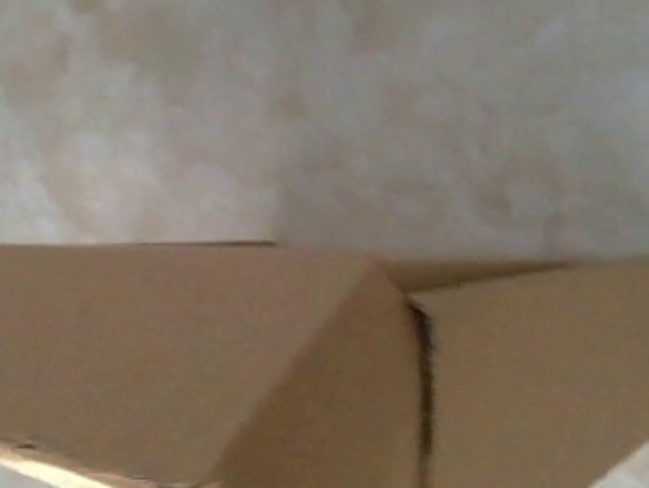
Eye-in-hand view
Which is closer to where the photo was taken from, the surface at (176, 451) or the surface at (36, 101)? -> surface at (176, 451)
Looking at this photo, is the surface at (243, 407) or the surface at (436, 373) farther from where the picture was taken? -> surface at (436, 373)
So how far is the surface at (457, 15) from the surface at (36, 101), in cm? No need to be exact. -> 25
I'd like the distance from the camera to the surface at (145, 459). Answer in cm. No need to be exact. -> 12
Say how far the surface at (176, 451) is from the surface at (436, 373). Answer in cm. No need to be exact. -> 5
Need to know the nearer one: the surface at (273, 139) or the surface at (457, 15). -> surface at (457, 15)
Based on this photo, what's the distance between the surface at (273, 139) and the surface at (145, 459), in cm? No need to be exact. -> 24
